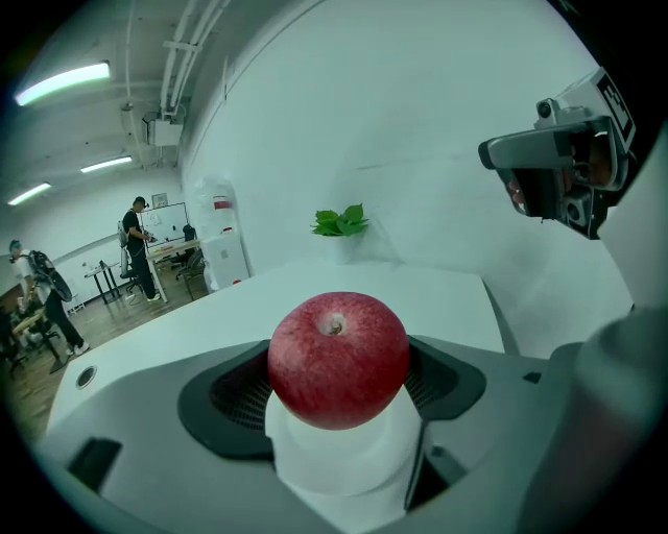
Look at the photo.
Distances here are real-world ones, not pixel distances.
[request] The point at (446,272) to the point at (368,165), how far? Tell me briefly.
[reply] Around 40.5 cm, point to point.
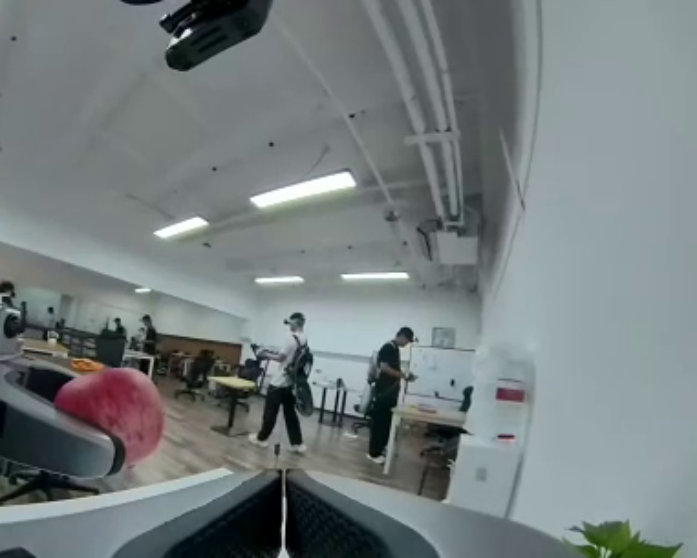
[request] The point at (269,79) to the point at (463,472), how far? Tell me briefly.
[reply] Around 337.3 cm, point to point.
